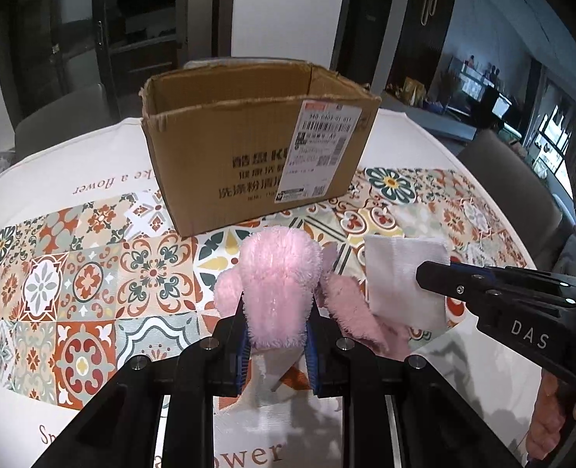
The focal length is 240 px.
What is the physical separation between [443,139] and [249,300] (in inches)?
131.81

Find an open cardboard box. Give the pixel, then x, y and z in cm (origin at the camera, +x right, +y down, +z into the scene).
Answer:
(260, 150), at (-2.4, -7.6, 20.5)

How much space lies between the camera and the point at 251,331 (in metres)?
0.09

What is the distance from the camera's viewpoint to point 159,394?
6.0 cm

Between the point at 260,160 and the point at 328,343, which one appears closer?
the point at 328,343

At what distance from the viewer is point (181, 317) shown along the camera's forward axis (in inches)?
7.85

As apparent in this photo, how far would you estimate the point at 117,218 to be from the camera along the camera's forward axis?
25.8 cm

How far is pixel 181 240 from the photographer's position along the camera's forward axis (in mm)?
252

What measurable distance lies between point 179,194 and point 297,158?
0.394ft

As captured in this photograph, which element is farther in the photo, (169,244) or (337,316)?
(169,244)

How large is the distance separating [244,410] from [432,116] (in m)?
2.83

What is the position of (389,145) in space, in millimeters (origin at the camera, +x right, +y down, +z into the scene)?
(223, -193, 464)

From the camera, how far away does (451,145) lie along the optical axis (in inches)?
94.00

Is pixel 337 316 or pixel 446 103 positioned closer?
pixel 337 316

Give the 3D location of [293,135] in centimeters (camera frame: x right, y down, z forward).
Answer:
(0.6, -9.1, 20.8)

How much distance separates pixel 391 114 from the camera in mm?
611

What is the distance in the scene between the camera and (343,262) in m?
0.26

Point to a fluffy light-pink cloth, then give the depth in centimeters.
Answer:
(278,282), 9.7 centimeters

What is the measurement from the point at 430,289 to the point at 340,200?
212 mm
